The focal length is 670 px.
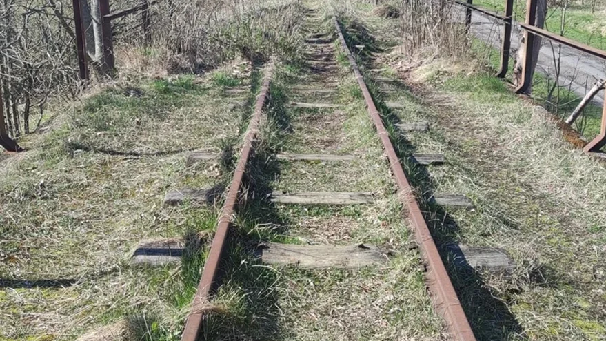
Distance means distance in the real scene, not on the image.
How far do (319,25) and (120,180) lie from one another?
1231cm

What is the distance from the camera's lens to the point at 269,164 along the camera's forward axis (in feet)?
19.5

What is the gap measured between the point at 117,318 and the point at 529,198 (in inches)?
135

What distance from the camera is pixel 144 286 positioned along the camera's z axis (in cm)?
378

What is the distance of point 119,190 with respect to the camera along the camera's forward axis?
543 centimetres

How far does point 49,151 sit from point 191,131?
5.11ft

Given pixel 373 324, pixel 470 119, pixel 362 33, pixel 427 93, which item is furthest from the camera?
pixel 362 33

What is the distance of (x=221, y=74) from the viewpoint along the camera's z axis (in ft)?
33.0

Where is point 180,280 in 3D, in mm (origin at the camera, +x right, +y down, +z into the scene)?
(-696, 622, 3806)

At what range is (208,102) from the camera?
8512mm

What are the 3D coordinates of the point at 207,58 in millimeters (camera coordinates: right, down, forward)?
(-1574, -1863, 11087)

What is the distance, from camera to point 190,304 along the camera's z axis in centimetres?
333

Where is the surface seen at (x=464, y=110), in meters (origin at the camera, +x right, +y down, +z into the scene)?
(2.03, -0.75, 8.29)

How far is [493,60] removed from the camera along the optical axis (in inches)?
671

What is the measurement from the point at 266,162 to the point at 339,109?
255 centimetres

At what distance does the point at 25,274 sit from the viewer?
4.03 meters

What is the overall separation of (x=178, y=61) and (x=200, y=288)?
25.0ft

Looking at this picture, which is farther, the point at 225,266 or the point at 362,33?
the point at 362,33

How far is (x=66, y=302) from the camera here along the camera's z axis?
3.71m

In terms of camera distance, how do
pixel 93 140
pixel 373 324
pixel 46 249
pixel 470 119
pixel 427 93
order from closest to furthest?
pixel 373 324, pixel 46 249, pixel 93 140, pixel 470 119, pixel 427 93

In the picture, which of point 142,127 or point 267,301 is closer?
point 267,301

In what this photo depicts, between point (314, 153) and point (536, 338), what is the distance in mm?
3294

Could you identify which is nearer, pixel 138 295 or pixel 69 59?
pixel 138 295
